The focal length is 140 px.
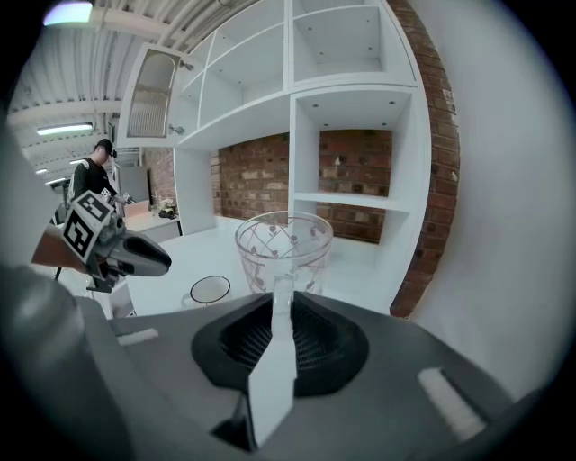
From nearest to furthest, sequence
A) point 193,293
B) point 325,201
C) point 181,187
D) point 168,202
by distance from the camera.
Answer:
1. point 193,293
2. point 325,201
3. point 181,187
4. point 168,202

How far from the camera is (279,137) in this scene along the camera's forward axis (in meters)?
0.607

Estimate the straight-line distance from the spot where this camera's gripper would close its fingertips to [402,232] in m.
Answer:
0.304

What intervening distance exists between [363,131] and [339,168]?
0.600 feet

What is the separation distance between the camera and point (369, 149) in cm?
45.4

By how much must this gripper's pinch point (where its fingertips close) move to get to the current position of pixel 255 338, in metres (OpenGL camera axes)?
(-0.013, -0.019, 0.034)

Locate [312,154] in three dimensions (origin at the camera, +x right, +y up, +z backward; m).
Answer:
(0.085, 0.222, -0.394)

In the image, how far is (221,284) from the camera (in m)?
0.259

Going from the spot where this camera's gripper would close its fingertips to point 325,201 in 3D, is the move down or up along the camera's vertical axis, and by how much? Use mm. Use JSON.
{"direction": "up", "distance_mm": 107}

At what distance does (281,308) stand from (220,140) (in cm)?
77.4

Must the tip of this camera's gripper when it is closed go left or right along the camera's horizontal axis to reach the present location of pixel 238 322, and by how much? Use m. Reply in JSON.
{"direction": "left", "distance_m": 0.017}

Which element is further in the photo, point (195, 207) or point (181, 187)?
point (195, 207)

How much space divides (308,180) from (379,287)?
37.6 cm

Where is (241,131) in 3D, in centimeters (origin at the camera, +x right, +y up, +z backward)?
(-18.3, 39.6, -49.2)

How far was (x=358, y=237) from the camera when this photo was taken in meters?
0.561

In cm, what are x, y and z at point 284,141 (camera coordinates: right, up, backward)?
(-0.3, 40.5, -60.1)

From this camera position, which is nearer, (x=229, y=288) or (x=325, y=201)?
(x=229, y=288)

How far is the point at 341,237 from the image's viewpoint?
1.968 ft

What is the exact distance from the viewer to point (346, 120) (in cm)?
33.9

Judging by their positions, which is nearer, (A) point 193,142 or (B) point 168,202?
(A) point 193,142

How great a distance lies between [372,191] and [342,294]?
415mm

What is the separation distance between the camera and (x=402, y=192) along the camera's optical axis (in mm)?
272

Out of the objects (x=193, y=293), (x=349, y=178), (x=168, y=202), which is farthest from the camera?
(x=168, y=202)

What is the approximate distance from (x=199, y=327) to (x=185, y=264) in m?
0.545

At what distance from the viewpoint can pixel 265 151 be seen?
662 millimetres

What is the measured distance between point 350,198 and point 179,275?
1.823ft

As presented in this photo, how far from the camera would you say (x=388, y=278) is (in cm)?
28.4
